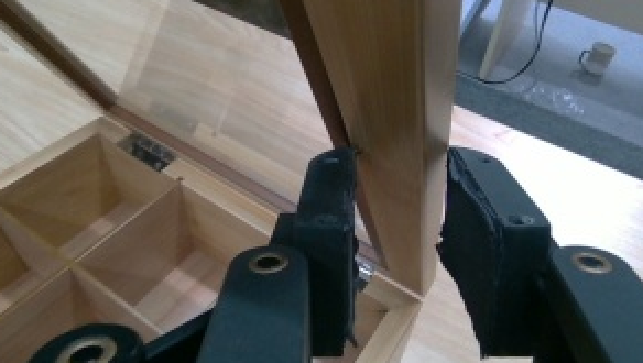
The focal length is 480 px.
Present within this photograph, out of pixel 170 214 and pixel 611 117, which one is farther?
pixel 611 117

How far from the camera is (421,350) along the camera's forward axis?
0.955 ft

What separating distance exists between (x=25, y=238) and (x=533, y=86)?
1.72m

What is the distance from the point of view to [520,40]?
74.17 inches

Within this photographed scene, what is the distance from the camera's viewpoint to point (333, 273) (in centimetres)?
7.8

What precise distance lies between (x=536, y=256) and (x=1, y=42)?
1.874 feet

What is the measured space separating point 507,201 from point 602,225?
0.35 metres

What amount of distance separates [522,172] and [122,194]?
0.32m

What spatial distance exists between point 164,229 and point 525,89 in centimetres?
163.2

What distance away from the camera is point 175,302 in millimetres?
304

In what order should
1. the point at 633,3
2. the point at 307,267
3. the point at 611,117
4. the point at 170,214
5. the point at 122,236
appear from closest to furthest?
the point at 307,267 < the point at 122,236 < the point at 170,214 < the point at 633,3 < the point at 611,117

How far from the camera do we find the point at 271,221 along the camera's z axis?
260 millimetres

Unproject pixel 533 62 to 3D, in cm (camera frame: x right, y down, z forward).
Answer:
(82.8, -46.2, 177.6)

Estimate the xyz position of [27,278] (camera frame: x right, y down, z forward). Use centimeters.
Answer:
(-17.7, 5.8, 30.9)

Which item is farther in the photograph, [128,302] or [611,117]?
[611,117]

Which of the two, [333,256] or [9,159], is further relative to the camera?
[9,159]

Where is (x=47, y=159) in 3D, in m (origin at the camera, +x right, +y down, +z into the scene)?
(-0.155, -0.013, 0.286)

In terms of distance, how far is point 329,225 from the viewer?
3.00 inches

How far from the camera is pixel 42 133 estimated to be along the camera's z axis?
409 millimetres

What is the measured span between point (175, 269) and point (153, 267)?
0.078 ft

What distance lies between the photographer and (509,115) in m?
1.54

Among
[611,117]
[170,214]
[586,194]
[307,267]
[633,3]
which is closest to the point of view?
[307,267]

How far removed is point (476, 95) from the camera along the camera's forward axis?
1604mm
